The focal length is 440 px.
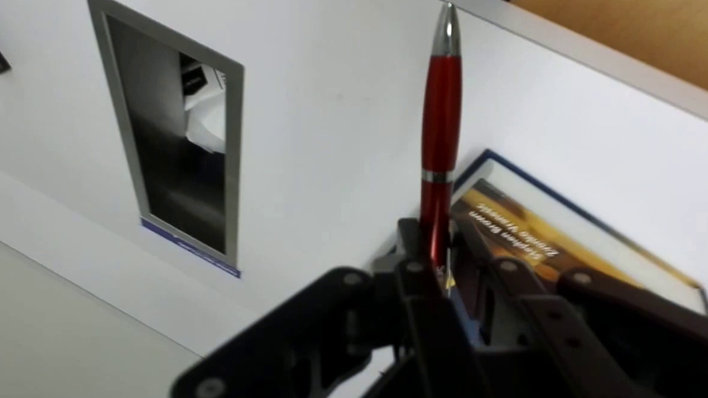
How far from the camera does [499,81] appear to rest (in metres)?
0.294

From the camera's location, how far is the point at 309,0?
0.312m

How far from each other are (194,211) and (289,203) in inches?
8.22

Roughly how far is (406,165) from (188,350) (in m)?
0.855

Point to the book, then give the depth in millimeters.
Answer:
(537, 247), 325 millimeters

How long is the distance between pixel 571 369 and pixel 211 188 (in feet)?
1.834

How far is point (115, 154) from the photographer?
565mm

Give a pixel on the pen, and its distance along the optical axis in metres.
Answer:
[441,114], 0.146 metres

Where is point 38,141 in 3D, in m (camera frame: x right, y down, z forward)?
(-0.452, -0.082, 0.631)

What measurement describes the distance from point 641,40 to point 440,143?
1.098 ft

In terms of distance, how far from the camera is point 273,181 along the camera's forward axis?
470 millimetres

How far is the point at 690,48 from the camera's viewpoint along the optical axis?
366 millimetres

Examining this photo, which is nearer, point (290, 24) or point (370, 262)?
point (290, 24)

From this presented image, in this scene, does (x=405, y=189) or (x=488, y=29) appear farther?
(x=405, y=189)

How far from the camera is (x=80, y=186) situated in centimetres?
67.0

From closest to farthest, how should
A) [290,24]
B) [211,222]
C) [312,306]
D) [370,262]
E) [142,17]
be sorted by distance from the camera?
[312,306], [290,24], [142,17], [370,262], [211,222]

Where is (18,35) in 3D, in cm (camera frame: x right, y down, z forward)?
(-36.5, -17.9, 48.1)

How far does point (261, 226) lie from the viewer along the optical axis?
21.34 inches

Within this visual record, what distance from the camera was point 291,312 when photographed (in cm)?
10.5
